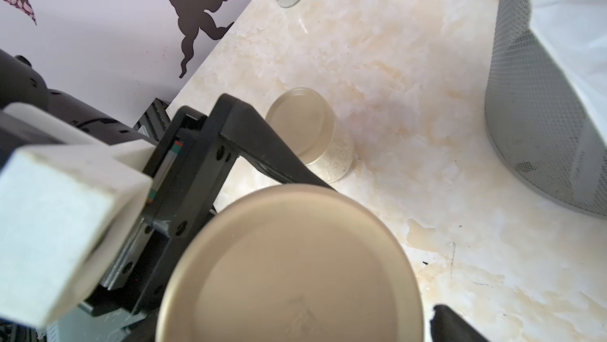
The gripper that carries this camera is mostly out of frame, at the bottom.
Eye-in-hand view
Determine the lateral and vertical displacement of the end effector required to align it with the lid near (289, 305) in the end effector's frame. I need it in millimetres.
left 5, up 11

What is the depth value of the lid near (289, 305) (millimetres)?
89

